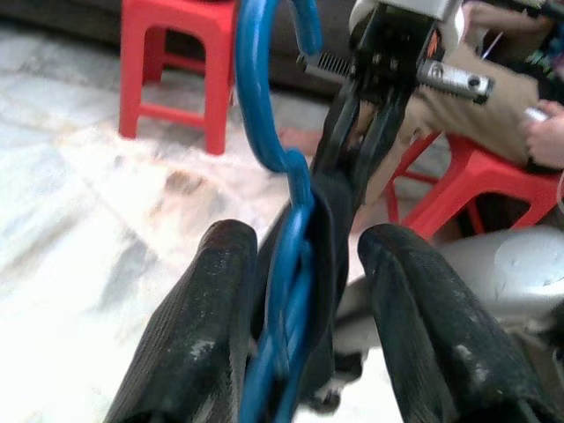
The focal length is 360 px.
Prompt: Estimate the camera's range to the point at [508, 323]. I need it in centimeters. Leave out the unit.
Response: 27.9

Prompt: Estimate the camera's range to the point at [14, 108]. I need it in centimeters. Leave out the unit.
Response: 106.6

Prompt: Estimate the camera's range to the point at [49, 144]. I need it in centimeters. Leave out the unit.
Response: 102.3

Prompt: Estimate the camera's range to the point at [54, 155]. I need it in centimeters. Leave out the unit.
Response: 100.4

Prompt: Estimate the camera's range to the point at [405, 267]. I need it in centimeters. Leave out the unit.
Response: 7.6

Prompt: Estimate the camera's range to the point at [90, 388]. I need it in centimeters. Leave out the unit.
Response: 70.3

